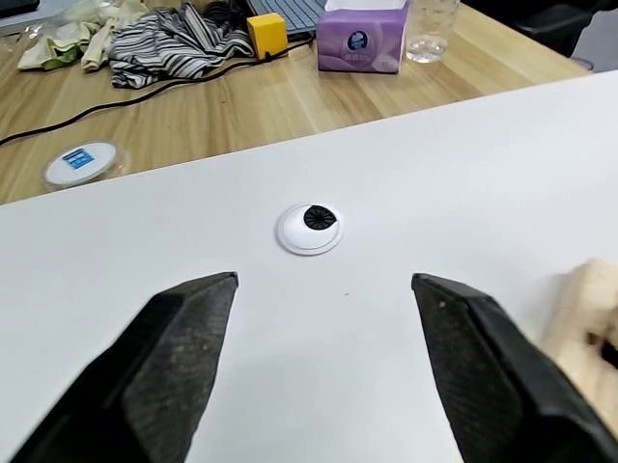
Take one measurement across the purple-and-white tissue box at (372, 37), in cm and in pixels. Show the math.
Real span ≈ 11.7 cm
Edges: (317, 37), (403, 37)
Span in pixels = 403 - 317 = 86 px
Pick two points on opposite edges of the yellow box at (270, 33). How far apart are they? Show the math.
Real span ≈ 5.8 cm
Edges: (251, 39), (286, 30)
Span in pixels = √((286 - 251)² + (39 - 30)²) = 36 px
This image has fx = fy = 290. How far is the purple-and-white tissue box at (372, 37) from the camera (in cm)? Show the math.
Distance = focal length × real span / span in pixels = 290 × 11.7 / 86 = 39.5 cm
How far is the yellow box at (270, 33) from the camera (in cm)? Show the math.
Distance = focal length × real span / span in pixels = 290 × 5.8 / 36 = 46.7 cm
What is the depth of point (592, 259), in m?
0.208
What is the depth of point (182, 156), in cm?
34.1
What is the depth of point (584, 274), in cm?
19.6
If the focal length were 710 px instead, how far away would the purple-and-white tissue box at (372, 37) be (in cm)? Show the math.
Distance = focal length × real span / span in pixels = 710 × 11.7 / 86 = 96.6 cm
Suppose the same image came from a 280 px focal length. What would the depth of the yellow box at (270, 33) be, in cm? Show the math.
Distance = focal length × real span / span in pixels = 280 × 5.8 / 36 = 45.1 cm
